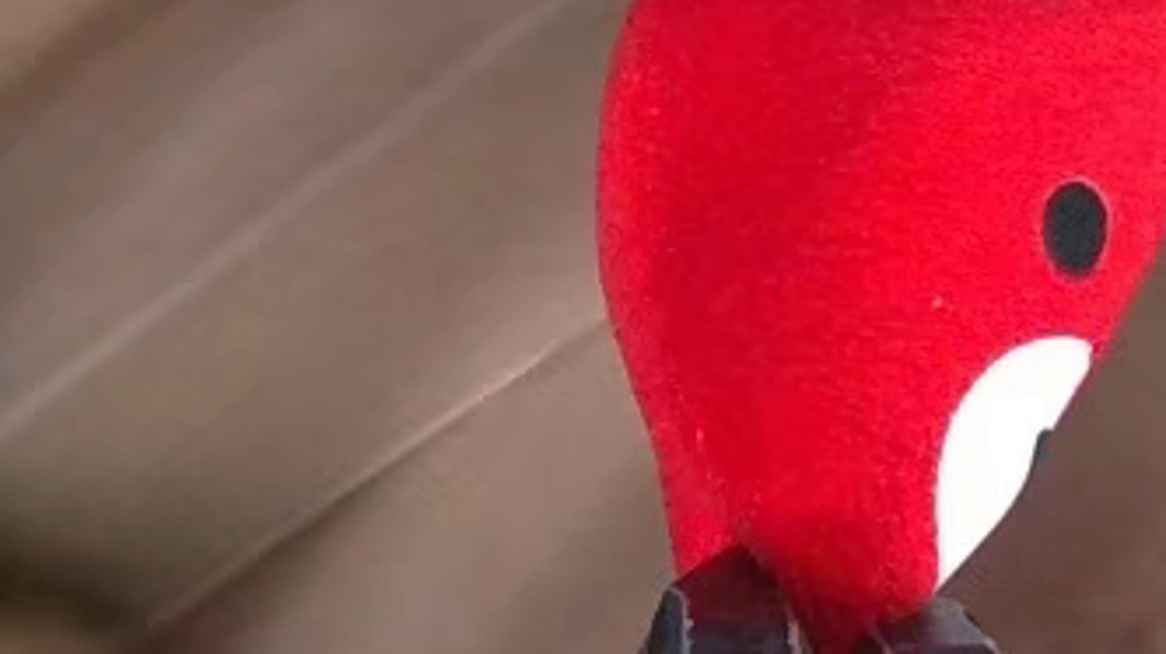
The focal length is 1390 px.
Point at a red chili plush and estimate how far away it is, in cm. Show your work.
Location: (898, 138)
Opposite edges: (607, 104), (1087, 365)
Size in the image = sqrt((1087 - 607)^2 + (365 - 104)^2) = 546 px
Real size ≈ 3.8 cm
Distance = focal length * real size / size in the image = 1390 * 3.8 / 546 = 9.7 cm
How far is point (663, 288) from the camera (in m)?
0.092
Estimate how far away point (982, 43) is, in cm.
9.0
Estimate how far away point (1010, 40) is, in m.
0.091
